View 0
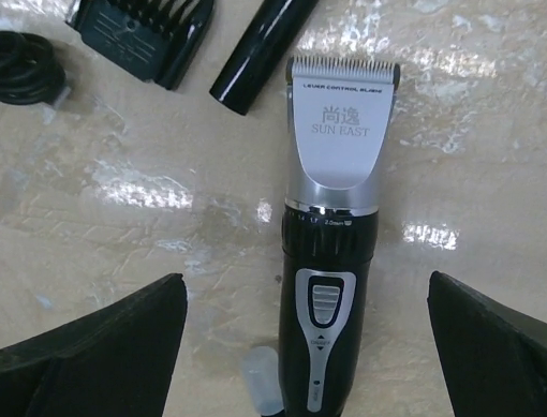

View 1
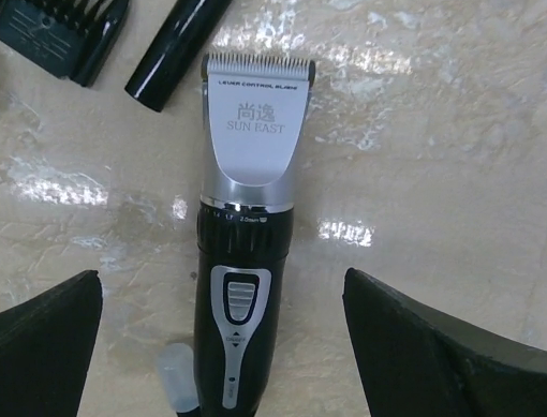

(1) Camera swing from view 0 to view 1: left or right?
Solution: right
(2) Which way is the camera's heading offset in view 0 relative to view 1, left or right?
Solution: left
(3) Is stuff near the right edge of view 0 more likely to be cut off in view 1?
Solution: no
